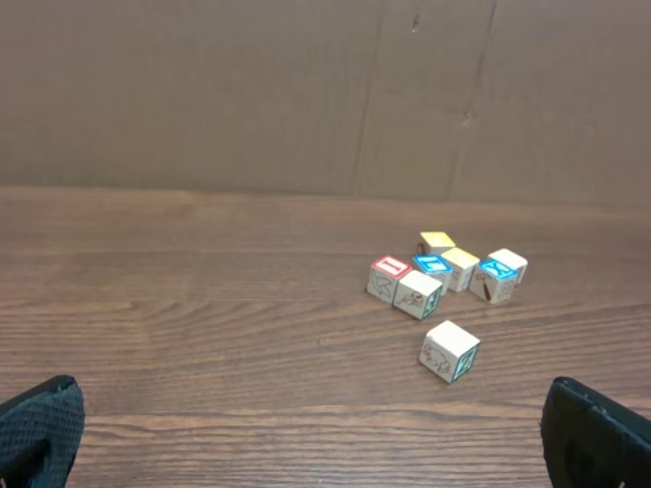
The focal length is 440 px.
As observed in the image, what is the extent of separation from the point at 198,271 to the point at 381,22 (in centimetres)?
37.1

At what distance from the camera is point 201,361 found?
1.080ft

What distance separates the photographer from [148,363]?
32.0cm

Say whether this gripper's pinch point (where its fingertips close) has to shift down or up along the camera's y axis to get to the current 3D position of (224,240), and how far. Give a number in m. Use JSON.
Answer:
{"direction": "up", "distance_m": 0.038}

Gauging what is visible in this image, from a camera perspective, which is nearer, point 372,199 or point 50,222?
point 50,222

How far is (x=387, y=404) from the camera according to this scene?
0.315m

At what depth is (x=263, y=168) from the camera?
23.87 inches

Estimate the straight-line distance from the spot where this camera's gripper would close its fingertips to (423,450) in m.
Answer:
0.225

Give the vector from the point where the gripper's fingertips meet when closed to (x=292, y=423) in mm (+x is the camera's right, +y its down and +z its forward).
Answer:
(-17, 86, 196)

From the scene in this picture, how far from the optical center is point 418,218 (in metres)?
0.596

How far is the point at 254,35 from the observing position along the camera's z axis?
526 millimetres

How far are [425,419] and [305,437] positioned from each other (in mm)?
85

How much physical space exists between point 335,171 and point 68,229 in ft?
1.132

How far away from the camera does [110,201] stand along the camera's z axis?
546 millimetres

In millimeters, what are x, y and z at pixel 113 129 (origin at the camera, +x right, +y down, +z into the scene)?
(-274, -148, 553)

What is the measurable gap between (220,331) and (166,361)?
0.052 meters

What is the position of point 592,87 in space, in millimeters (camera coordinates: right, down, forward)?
(366, -216, 619)

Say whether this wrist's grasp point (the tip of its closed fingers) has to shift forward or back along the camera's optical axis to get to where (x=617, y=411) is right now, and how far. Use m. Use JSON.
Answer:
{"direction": "back", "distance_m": 0.019}

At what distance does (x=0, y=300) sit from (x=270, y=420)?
258 millimetres

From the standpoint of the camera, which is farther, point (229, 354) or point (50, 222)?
point (50, 222)

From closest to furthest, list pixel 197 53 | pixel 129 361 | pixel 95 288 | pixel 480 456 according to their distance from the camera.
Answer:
pixel 480 456 → pixel 129 361 → pixel 95 288 → pixel 197 53

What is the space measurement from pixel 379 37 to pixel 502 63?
0.171m

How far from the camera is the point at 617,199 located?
0.713 m

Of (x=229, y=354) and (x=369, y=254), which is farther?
(x=369, y=254)

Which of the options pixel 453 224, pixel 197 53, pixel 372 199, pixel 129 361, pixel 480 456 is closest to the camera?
pixel 480 456

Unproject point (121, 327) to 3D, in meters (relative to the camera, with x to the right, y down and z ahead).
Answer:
(-0.166, 0.068, 0.349)

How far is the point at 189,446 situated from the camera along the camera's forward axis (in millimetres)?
266
